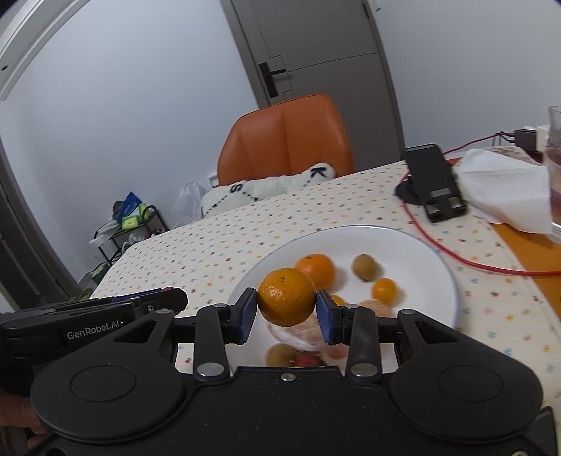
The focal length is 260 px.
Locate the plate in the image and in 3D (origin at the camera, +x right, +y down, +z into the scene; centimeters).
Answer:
(438, 260), at (13.1, 2.5, 20.2)

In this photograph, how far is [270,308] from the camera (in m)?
0.130

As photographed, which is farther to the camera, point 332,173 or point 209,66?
point 209,66

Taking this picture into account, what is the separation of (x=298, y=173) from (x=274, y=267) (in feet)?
1.877

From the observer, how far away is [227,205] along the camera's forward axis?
79.0 centimetres

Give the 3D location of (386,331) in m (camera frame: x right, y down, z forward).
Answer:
(0.035, 0.036, 0.085)

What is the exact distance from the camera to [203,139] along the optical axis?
1.605m

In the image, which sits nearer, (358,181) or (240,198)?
(358,181)

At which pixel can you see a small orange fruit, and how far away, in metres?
(385, 290), 0.213 metres

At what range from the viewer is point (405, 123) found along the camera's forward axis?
4.825ft

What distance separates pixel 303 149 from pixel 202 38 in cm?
122.6

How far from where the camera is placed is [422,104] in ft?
3.792

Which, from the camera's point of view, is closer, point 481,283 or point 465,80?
point 481,283

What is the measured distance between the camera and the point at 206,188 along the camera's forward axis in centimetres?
171.3

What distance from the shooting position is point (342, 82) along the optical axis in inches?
56.15

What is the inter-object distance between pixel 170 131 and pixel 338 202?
61.74 inches

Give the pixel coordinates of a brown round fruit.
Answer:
[365, 267]

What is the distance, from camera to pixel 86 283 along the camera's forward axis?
6.903 feet

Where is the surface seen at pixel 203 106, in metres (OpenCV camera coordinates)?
(-0.549, -0.807, 1.489)

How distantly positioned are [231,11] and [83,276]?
2.808 m
